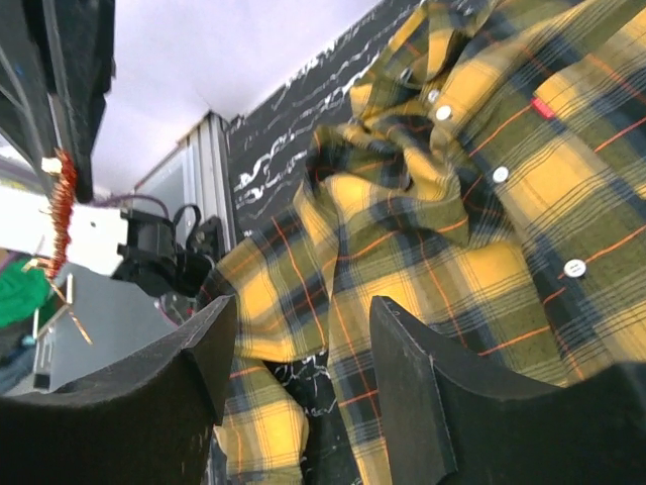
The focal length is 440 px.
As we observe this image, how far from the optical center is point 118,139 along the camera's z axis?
0.768 m

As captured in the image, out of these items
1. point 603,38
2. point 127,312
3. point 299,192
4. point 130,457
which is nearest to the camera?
point 130,457

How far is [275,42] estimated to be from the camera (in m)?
0.677

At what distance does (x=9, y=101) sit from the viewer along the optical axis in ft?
0.625

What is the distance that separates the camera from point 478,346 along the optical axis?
0.360 m

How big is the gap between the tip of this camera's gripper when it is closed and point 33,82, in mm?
123

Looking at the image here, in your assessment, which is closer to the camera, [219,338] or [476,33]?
[219,338]

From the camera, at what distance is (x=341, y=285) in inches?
16.96

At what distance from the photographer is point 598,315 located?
0.922 feet

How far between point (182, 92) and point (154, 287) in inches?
14.11

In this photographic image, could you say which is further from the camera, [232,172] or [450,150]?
[232,172]

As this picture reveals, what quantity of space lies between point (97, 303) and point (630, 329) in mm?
804

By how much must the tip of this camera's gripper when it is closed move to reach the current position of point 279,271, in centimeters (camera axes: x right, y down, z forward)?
(-4.1, 1.6, 37.9)

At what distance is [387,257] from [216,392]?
12.47 inches

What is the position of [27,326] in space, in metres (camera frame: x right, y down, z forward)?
(-0.662, 0.189, 0.947)

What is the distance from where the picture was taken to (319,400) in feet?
1.433

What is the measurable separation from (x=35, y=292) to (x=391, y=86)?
0.939m

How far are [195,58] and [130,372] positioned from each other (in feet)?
2.258

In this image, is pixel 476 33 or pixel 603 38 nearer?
pixel 603 38

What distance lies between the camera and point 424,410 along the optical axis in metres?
0.085

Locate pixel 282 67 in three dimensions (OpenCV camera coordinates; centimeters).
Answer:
(-6.6, -27.9, 69.5)

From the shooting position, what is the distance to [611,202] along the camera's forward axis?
0.296 meters

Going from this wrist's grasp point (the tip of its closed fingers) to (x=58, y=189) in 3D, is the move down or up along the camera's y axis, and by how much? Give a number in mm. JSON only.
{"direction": "up", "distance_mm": 39}

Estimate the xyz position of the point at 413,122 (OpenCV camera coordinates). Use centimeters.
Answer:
(8.9, -11.8, 43.6)

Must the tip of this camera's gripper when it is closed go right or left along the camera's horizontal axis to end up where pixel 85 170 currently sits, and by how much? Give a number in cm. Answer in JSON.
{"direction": "left", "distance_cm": 8.0}

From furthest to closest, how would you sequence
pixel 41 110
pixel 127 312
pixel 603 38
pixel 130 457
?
pixel 127 312 > pixel 603 38 > pixel 41 110 > pixel 130 457

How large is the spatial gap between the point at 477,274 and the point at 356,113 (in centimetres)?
23.0
